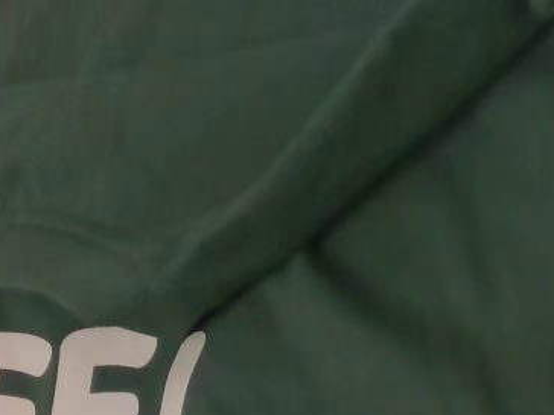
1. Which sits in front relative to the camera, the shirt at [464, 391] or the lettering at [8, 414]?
the shirt
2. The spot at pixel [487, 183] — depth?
9.4 in
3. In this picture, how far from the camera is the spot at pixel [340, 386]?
9.5 in
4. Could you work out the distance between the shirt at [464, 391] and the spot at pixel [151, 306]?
3.8 in
